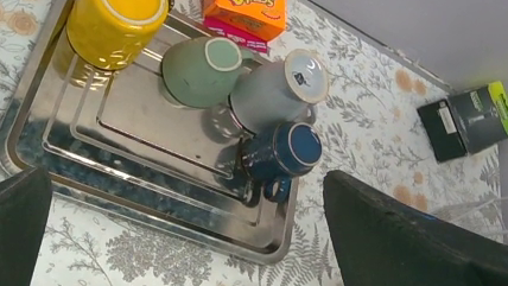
Prompt: The green mug at pixel 201,67 width?
1. 3.4 inches
2. 1.7 inches
Response: 1

Prompt: Find the depth of the yellow mug at pixel 121,7.
1. 37.9 inches
2. 17.6 inches
Response: 2

Prompt: distance camera the green mug at pixel 201,67
1. 20.2 inches
2. 11.8 inches
3. 34.4 inches
Response: 1

Prompt: Distance, the metal tray at pixel 150,160 to the green mug at pixel 201,67?
1. 1.4 inches
2. 2.5 inches
3. 4.6 inches
Response: 3

